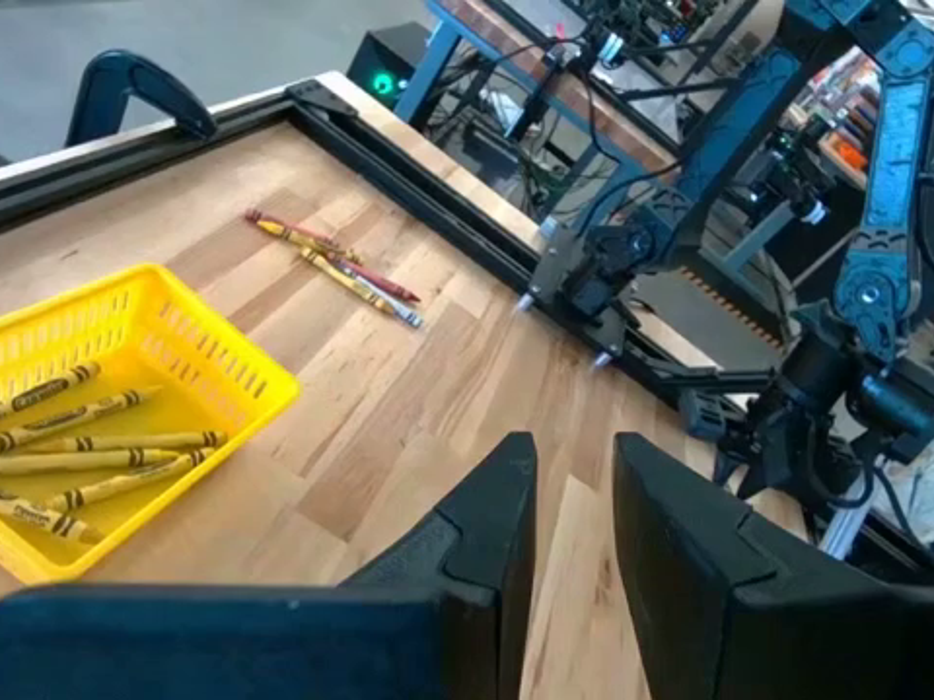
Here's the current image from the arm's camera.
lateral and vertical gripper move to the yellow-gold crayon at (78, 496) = 0.221 m to the left, 0.109 m down.
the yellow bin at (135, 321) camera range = 0.359 m.
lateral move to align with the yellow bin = 0.233 m to the left.
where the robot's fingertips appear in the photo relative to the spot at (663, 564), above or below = Above.
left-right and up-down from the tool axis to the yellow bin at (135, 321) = 0.233 m to the left, 0.049 m down.
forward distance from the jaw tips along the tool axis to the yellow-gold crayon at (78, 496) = 0.158 m.
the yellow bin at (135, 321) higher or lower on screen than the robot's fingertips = Higher.
